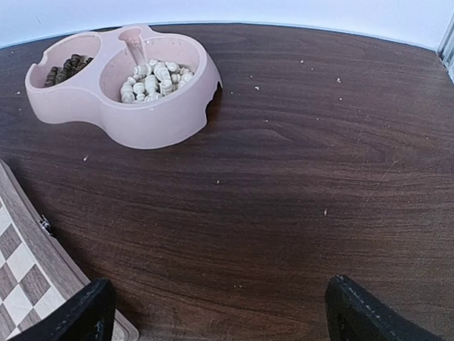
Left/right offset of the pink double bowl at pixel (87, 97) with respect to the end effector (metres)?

left: 0.16 m

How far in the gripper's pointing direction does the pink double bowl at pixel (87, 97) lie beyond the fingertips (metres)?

about 0.23 m

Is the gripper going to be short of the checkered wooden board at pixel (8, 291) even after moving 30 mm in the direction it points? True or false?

true

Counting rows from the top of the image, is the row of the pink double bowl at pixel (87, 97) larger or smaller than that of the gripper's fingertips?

smaller

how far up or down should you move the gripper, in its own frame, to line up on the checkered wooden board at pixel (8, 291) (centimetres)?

down: 11 cm

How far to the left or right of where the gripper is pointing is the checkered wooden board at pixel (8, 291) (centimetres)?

left: 20 cm

